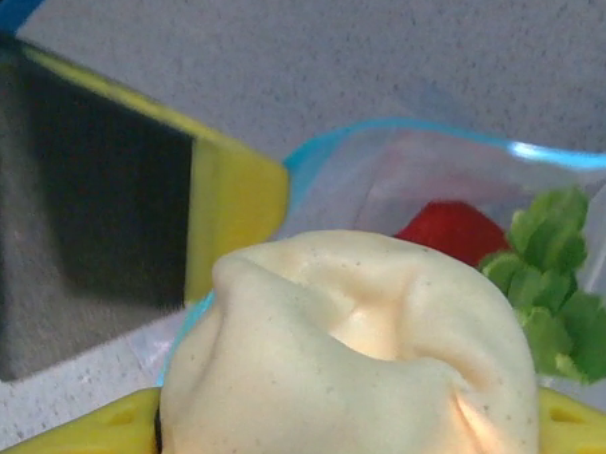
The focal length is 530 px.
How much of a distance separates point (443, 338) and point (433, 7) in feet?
1.22

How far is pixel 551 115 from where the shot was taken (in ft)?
1.05

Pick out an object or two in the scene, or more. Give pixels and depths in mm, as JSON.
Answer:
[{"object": "greens", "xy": [563, 299], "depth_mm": 160}]

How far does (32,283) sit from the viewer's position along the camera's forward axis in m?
0.09

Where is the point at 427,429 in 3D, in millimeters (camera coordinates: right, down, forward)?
(16, 26, 65)

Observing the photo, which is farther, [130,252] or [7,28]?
[7,28]

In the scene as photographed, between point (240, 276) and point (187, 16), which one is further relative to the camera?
point (187, 16)

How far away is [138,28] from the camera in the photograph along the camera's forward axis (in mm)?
489

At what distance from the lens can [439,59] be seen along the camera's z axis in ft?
1.20

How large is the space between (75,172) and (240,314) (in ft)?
0.13

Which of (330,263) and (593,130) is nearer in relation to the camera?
(330,263)

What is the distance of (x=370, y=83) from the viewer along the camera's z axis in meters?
0.38

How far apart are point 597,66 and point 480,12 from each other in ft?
0.30

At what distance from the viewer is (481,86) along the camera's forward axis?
1.135 ft

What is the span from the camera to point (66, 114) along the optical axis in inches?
3.43

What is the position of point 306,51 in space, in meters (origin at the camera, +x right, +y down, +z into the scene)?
(0.003, -0.137, 0.410)

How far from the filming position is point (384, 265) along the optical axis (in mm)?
81
